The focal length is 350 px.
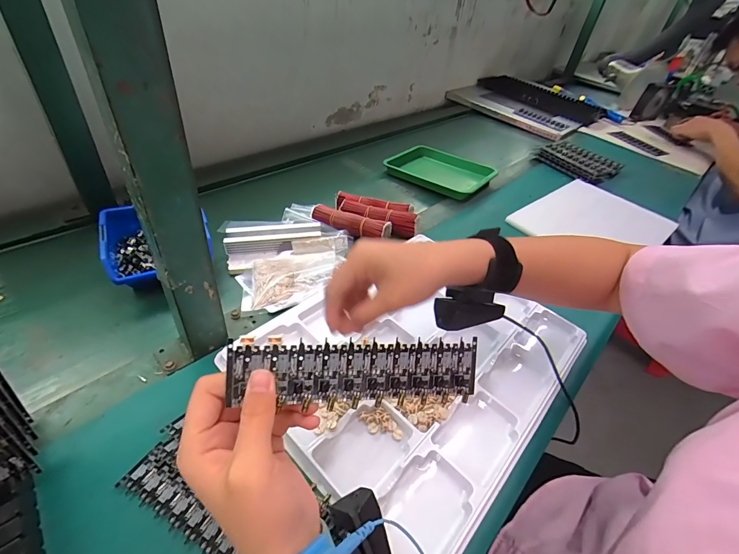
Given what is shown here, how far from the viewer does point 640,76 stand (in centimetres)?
117.9

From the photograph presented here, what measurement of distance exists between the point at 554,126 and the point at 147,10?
1.16m

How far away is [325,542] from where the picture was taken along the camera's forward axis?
7.44 inches

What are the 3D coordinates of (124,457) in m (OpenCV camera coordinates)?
(-0.205, 0.151, 0.294)

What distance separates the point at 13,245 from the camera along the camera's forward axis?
0.49 meters

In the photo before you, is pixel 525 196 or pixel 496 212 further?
pixel 525 196

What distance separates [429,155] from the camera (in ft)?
2.82

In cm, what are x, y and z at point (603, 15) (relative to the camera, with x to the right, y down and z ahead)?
(95.0, -106.2, 142.5)

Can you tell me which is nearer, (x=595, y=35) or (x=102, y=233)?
(x=102, y=233)

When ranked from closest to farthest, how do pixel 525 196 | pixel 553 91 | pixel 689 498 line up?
1. pixel 689 498
2. pixel 525 196
3. pixel 553 91

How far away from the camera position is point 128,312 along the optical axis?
432 millimetres

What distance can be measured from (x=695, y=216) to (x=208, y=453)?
54.56 inches

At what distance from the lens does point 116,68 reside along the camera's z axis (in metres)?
0.20

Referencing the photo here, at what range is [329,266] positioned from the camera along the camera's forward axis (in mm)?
491

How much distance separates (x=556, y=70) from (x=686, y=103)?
2.191 ft

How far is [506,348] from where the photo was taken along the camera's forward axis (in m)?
0.42

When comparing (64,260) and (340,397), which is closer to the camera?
(340,397)

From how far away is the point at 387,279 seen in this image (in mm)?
276

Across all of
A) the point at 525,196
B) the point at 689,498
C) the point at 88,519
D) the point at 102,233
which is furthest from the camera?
the point at 525,196

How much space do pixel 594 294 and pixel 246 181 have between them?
0.64m

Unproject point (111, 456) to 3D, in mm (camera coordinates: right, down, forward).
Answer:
(-216, 150, 294)

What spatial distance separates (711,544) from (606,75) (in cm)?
160.0

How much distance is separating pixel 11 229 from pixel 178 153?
46.1 centimetres
